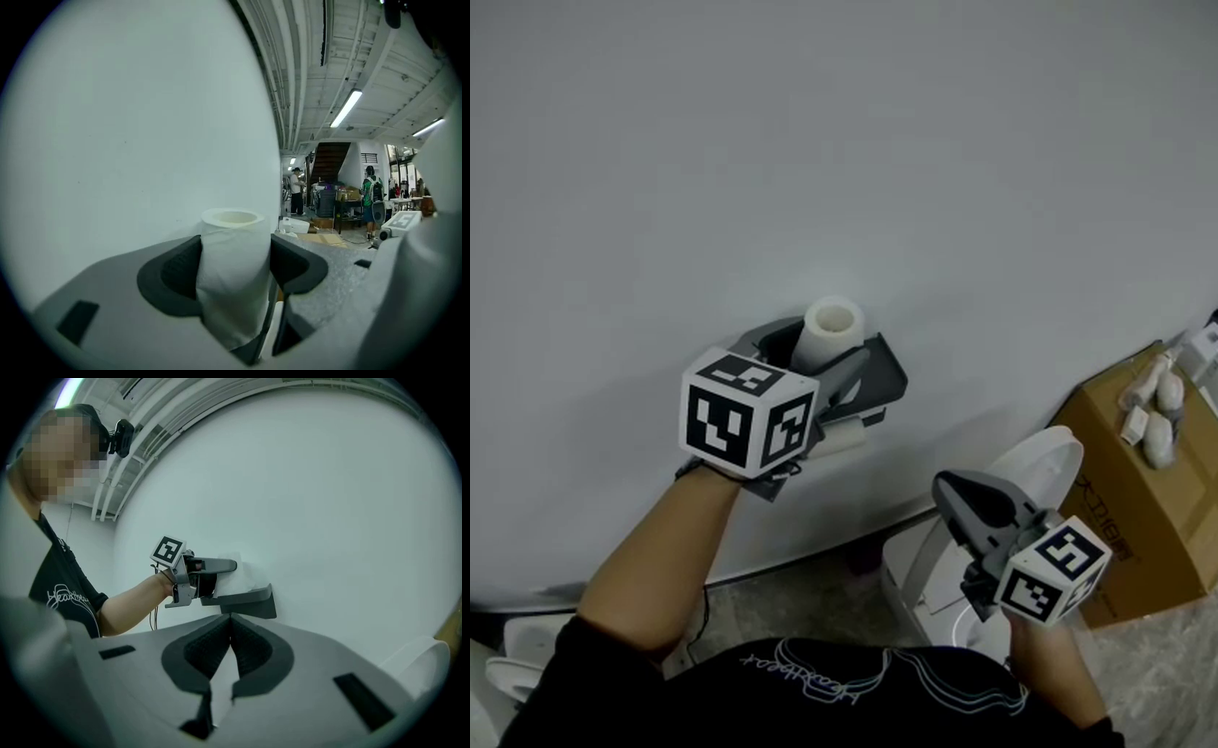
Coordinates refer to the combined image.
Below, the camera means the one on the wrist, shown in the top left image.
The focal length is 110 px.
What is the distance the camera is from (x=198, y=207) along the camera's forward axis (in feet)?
0.429

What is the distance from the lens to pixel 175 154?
0.100m

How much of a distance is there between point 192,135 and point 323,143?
472.3 centimetres

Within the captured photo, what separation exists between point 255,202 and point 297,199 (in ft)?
11.779

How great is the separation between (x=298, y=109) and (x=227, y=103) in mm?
2062

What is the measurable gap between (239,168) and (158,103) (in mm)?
200

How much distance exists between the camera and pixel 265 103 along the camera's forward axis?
0.869 meters

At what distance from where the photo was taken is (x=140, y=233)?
6.8 cm

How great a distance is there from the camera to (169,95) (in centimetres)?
8.5

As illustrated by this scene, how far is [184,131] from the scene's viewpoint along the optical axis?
0.109m

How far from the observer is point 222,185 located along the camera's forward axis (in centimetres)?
18.5

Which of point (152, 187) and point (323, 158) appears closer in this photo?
point (152, 187)

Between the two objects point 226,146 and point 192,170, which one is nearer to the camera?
point 192,170

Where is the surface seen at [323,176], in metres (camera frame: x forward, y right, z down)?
(3.866, 3.904, -0.345)

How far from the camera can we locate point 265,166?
25.41 inches

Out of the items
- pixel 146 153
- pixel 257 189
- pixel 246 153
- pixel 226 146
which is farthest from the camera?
pixel 257 189

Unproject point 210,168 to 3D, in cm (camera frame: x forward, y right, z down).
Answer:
(15.4, -3.2, -2.2)
